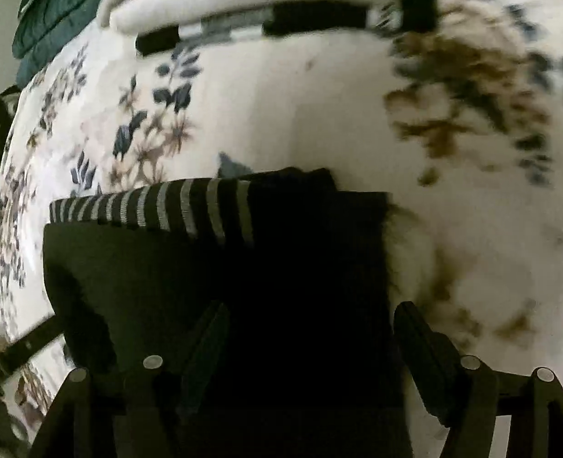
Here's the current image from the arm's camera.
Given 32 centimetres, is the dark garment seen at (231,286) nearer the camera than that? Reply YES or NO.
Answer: YES.
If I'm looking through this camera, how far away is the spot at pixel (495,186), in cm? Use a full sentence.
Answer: The z-distance from the camera to the spot at pixel (495,186) is 12.9 centimetres.
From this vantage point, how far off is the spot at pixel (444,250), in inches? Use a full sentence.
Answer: The spot at pixel (444,250) is at a depth of 5.4 inches.
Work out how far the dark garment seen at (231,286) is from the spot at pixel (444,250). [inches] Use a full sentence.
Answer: Taking depth into account, the dark garment seen at (231,286) and the spot at pixel (444,250) are 4.7 inches apart.
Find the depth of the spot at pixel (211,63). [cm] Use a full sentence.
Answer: Measured from the camera, the spot at pixel (211,63) is 21.1 centimetres away.
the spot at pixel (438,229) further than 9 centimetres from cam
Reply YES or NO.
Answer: YES.
